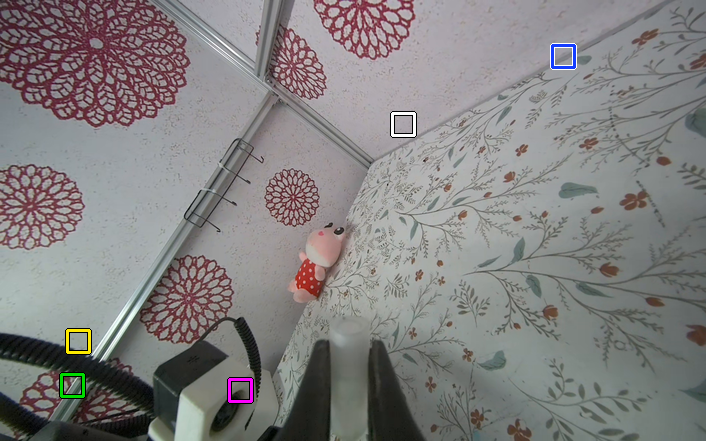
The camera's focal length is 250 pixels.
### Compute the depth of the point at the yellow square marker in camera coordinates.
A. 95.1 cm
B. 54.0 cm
B.

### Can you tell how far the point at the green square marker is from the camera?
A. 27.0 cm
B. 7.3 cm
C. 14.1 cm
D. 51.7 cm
D.

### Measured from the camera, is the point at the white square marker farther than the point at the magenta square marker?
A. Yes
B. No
A.

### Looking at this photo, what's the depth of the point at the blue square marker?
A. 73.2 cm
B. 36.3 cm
B.

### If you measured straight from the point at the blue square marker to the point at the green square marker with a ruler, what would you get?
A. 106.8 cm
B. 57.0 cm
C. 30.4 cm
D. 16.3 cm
A.

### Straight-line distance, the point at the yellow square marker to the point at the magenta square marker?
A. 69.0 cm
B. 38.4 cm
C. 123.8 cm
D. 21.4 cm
A.

